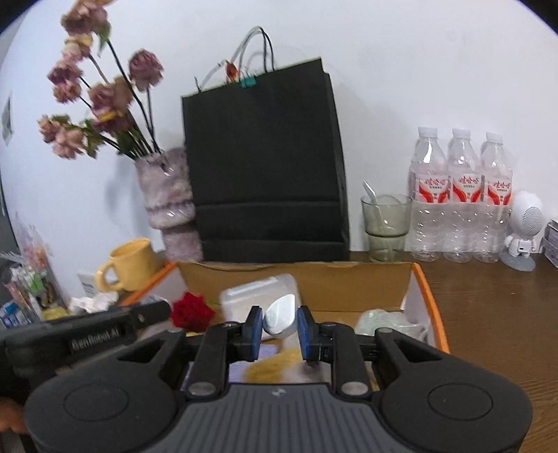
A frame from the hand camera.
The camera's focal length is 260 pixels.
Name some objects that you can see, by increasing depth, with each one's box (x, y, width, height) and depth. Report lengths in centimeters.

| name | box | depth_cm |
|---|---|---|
| crumpled plastic bag | [354, 309, 73, 32] | 21.5 |
| clear plastic container | [219, 274, 82, 66] | 27.8 |
| dried pink flower | [129, 49, 34, 43] | 28.7 |
| clear plastic bottle | [474, 132, 39, 131] | 29.5 |
| dried pink flower | [88, 76, 45, 46] | 29.6 |
| red rose | [171, 292, 44, 40] | 29.7 |
| cardboard box | [124, 262, 325, 91] | 31.1 |
| clear plastic bottle | [408, 127, 42, 134] | 34.4 |
| black paper bag | [183, 59, 166, 203] | 36.5 |
| clear plastic bottle | [443, 129, 39, 134] | 37.5 |
| crumpled plastic bag | [68, 291, 51, 24] | 39.2 |
| yellow mug | [95, 238, 67, 54] | 43.6 |
| marbled flower vase | [135, 148, 68, 113] | 43.8 |

